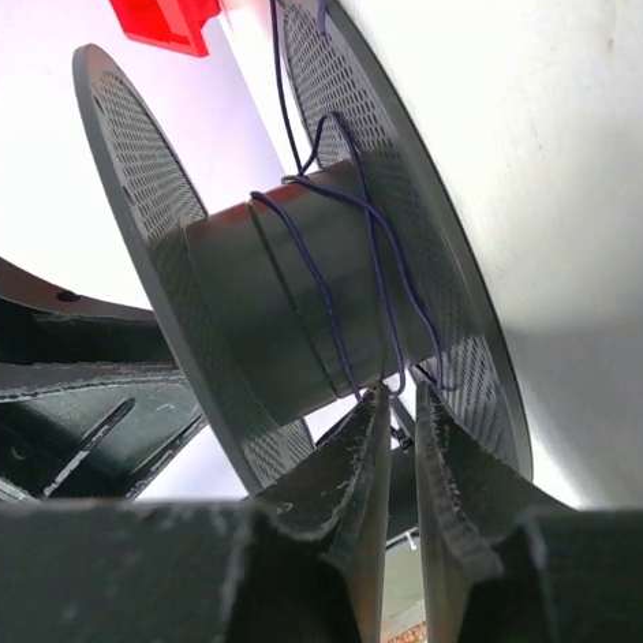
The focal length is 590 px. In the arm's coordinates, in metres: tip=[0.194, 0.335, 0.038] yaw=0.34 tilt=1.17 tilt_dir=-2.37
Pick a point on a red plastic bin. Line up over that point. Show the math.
Red plastic bin: at (164, 14)
Going straight down, the gripper lands at: (397, 384)
Gap right in the image ≈ -0.373 m
Gap up in the image ≈ -0.217 m (as if seen from straight overhead; perspective puts the point's pixel above the landing spot)
Image right, in the arm's axes = (cos(yaw), sin(yaw)) = (cos(0.34), sin(0.34)) = (0.943, 0.333)
Image up, in the arm's axes = (-sin(yaw), cos(yaw)) = (-0.333, 0.943)
Move = gap right · image right + gap up · image up = -0.373 · (0.943, 0.333) + (-0.217) · (-0.333, 0.943) = (-0.279, -0.329) m
New position = tip + move = (0.194, 0.335) + (-0.279, -0.329) = (-0.085, 0.006) m
Distance to move = √((-0.279)² + (-0.329)²) = 0.431 m
Already lined up (within 0.02 m)? 0.431 ≥ 0.02, so no
